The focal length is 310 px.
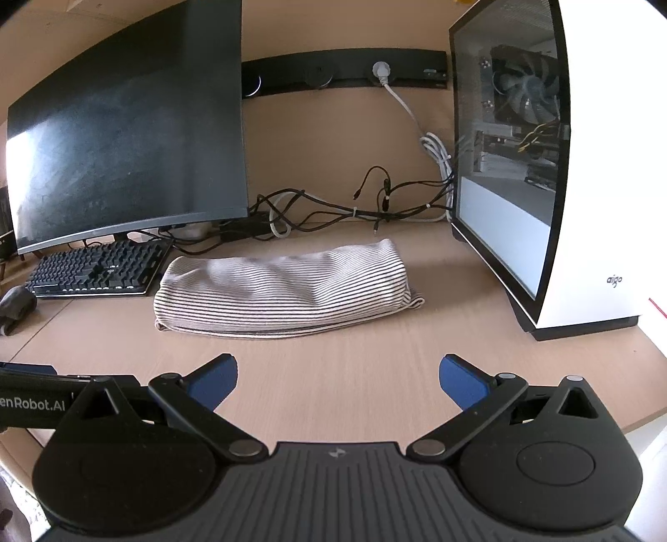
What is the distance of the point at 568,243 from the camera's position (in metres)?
0.238

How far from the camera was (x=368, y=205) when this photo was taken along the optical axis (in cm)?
63.5

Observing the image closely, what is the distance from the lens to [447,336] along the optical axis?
12.67 inches

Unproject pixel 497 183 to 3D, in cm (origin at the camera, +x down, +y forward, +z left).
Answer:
(-14.2, 39.0, -22.7)

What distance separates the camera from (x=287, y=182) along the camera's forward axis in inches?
24.81

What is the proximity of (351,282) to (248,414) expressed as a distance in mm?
170

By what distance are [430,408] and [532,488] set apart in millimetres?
216

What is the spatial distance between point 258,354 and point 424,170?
19.87 inches

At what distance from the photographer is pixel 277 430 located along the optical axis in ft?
0.735

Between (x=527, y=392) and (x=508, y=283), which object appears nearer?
(x=527, y=392)

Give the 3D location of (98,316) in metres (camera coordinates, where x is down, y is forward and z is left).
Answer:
(0.053, 0.382, 0.376)

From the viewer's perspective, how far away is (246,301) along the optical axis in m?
0.323

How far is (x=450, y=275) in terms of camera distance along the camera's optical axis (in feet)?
1.462

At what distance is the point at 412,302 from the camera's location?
1.212ft

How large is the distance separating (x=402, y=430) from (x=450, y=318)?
0.170 m

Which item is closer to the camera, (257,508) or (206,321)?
(257,508)

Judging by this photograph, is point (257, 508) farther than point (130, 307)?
No

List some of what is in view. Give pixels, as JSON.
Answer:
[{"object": "white glass-sided computer case", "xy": [554, 166]}]
